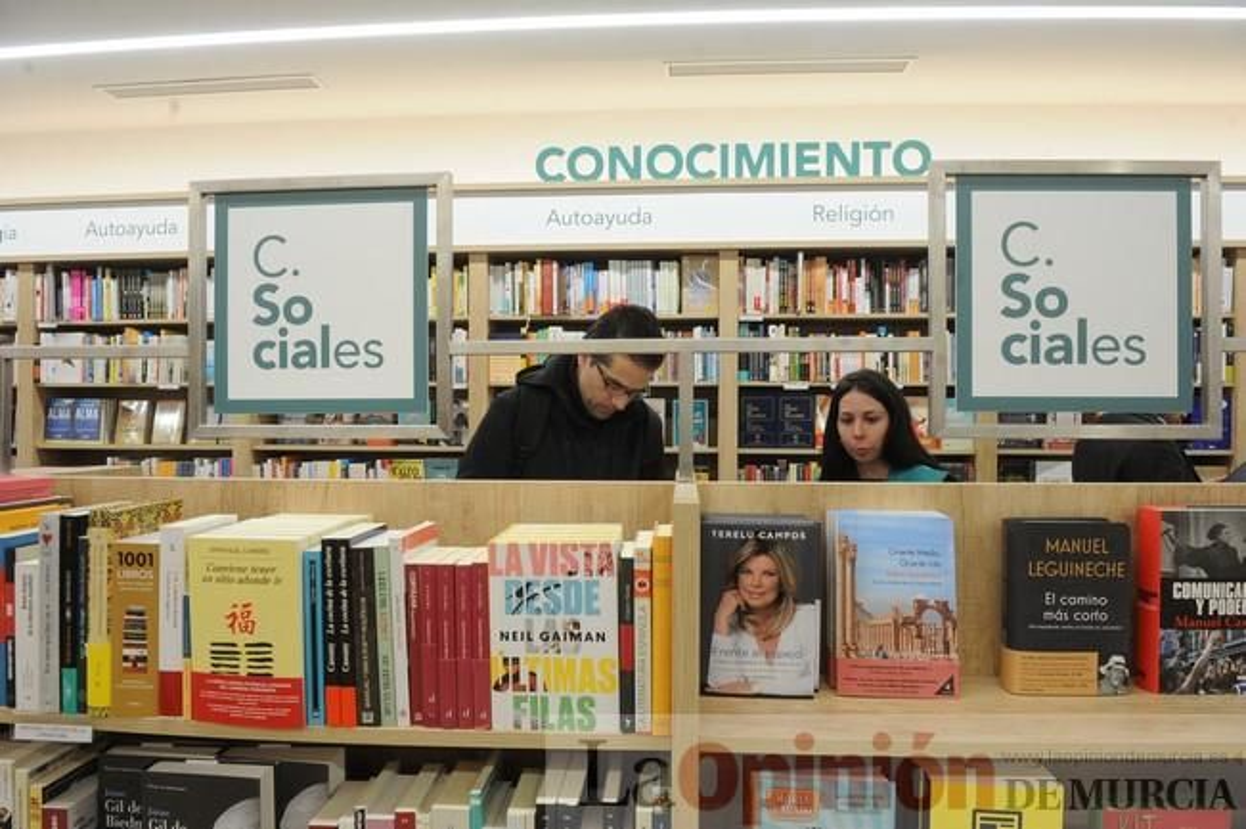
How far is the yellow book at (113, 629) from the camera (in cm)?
128.7
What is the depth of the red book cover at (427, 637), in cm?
124.1
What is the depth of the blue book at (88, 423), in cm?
485.5
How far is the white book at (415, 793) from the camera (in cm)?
132.8
